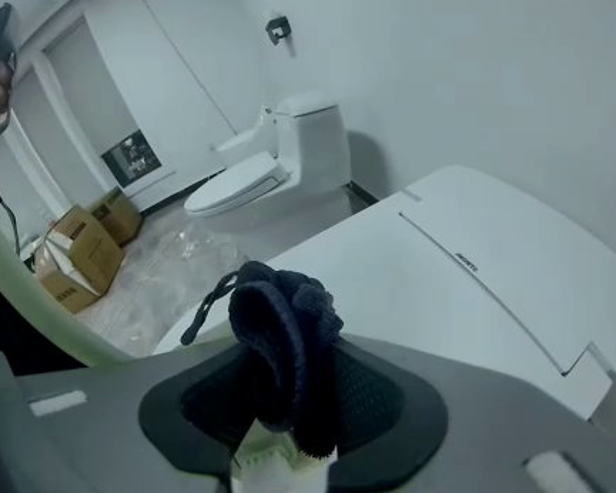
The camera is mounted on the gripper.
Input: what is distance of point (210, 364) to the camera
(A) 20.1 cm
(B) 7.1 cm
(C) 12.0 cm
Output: (B) 7.1 cm
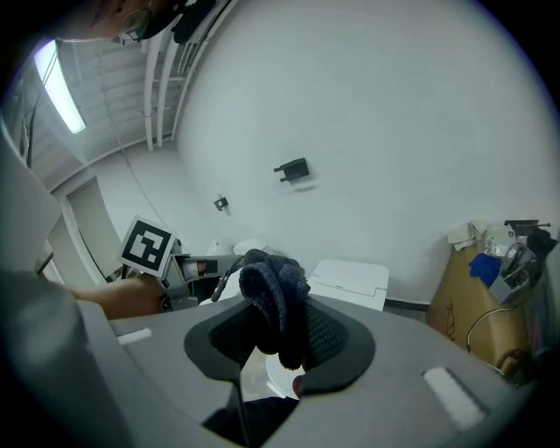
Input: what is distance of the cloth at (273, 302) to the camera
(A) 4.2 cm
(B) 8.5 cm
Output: (B) 8.5 cm
